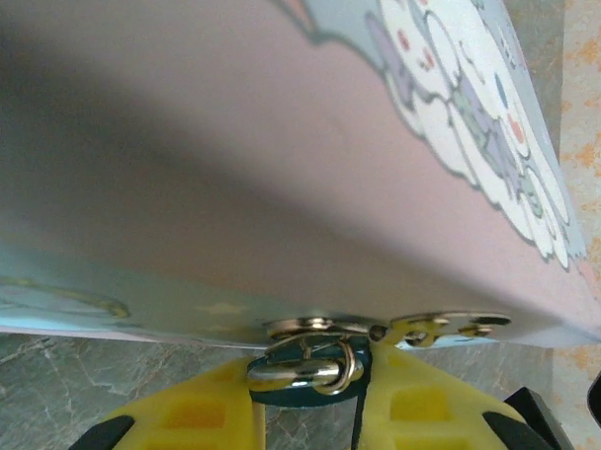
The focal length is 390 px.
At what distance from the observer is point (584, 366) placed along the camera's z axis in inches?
21.06

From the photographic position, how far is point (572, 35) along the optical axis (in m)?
0.539

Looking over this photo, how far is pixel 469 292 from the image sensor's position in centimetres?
6.5

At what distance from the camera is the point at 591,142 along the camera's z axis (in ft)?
1.729

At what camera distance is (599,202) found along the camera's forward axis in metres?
0.522

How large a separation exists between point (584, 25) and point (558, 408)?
0.542m

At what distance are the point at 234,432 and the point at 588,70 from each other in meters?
0.665

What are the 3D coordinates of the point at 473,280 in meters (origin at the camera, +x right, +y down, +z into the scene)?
(0.028, 0.009, 0.063)

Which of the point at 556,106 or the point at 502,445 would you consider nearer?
the point at 502,445

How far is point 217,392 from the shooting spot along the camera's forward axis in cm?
7.3

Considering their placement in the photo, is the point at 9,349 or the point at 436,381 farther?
the point at 9,349

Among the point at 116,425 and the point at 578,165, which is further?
the point at 578,165

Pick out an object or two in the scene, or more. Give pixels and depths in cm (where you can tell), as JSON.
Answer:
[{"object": "teal padlock", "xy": [308, 392], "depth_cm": 7.4}, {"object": "pale blue cartoon tin", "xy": [288, 136]}]

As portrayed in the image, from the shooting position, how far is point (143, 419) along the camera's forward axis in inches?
2.51

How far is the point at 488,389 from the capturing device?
35.1cm

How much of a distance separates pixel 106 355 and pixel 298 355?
0.078 metres

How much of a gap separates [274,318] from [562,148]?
0.625 metres

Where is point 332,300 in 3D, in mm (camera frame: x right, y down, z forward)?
(5, 13, 65)
